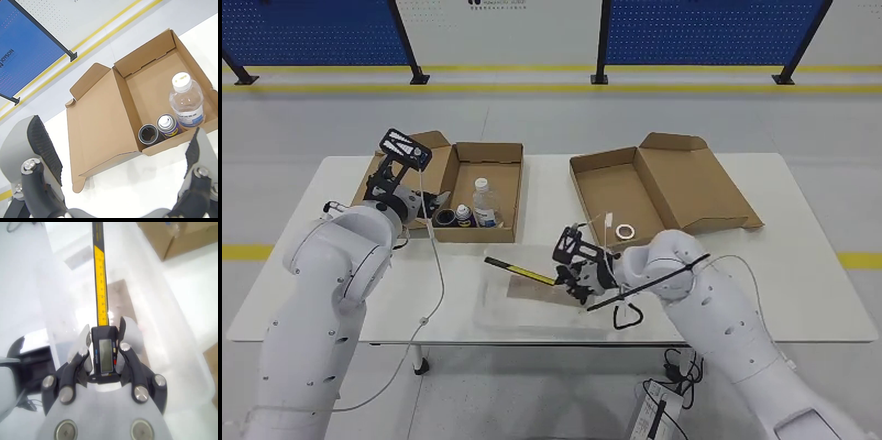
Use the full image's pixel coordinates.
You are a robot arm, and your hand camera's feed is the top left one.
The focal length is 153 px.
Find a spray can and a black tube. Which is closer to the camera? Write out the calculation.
Spray can: at (168, 124), depth ≈ 32.2 cm
Black tube: at (148, 135), depth ≈ 37.8 cm
Depths: 32.2 < 37.8
Closer: spray can
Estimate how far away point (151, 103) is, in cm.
47.6
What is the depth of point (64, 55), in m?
2.404
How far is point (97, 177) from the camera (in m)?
0.487
